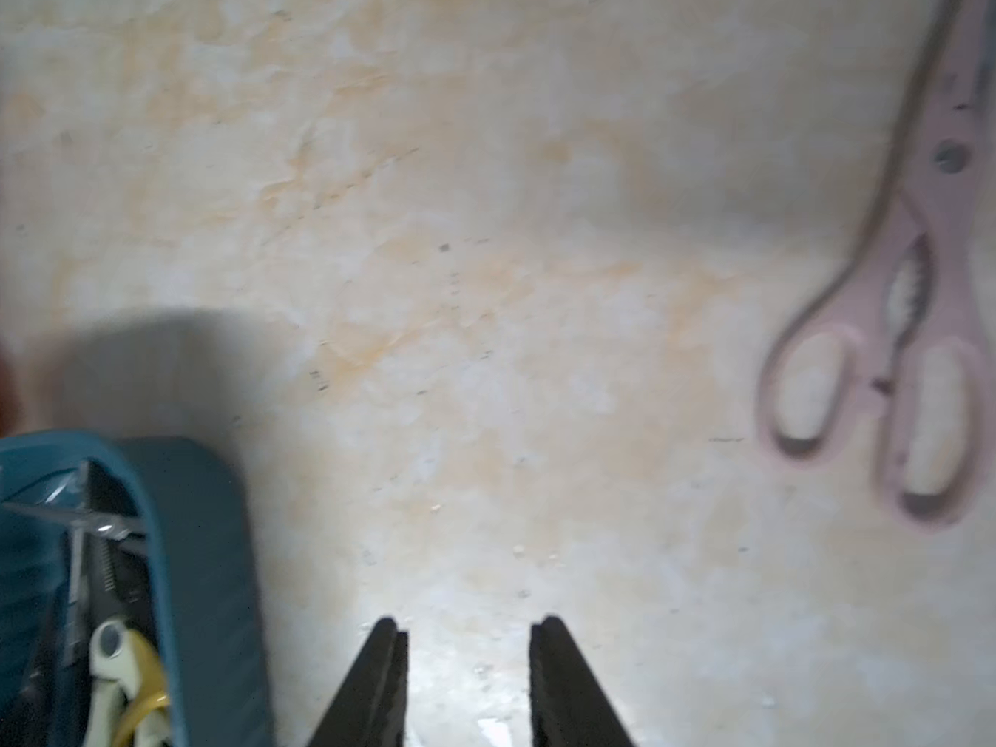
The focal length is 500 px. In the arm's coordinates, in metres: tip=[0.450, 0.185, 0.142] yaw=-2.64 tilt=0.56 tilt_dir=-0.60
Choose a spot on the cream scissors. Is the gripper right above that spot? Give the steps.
Cream scissors: at (940, 151)
Going straight down, the gripper lands at: (521, 498)
Offset right in the picture ≈ 0.152 m
Offset up in the picture ≈ 0.128 m
Picture right, in the arm's axes = (cos(yaw), sin(yaw)) = (cos(-2.64), sin(-2.64)) = (-0.877, -0.481)
Picture up, in the arm's axes = (-sin(yaw), cos(yaw)) = (0.481, -0.877)
Move = offset right * picture right + offset up * picture up = 0.152 * (-0.877, -0.481) + 0.128 * (0.481, -0.877) = (-0.072, -0.185) m
Goal = tip + move = (0.450, 0.185) + (-0.072, -0.185) = (0.378, 0.000) m
Length of the move = sqrt((-0.072)^2 + (-0.185)^2) = 0.199 m
Lined up (within 0.02 m)? 0.199 >= 0.02, so no
